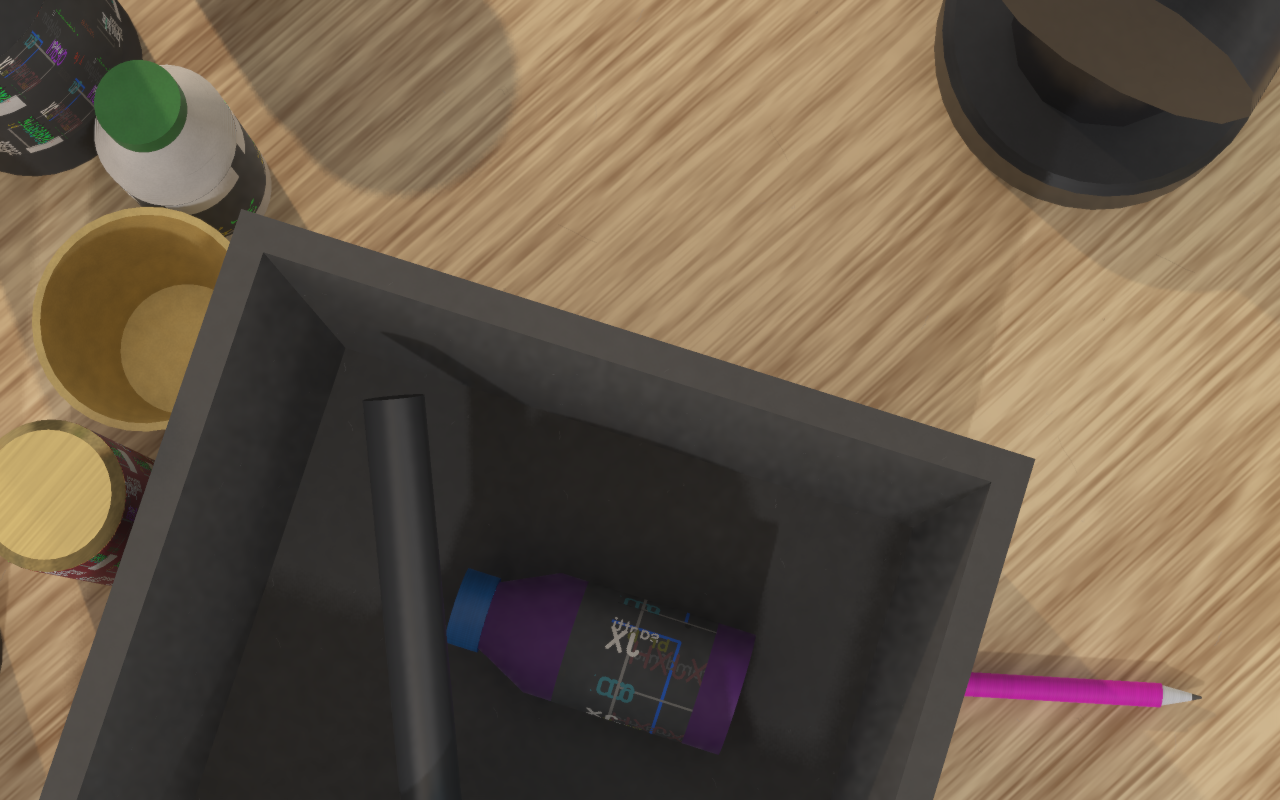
Now find how far pixel (514, 94) is from the cup at (126, 313). Answer in millimeters. Reply in plain English.

About 179 mm, straight-line.

Tell me whether the bottle at (607, 653) is closer to the camera than pixel (104, 761). Return a boolean.

false

From the camera's point of view, is pixel (424, 191) more than 500 mm away? Return a boolean.

true

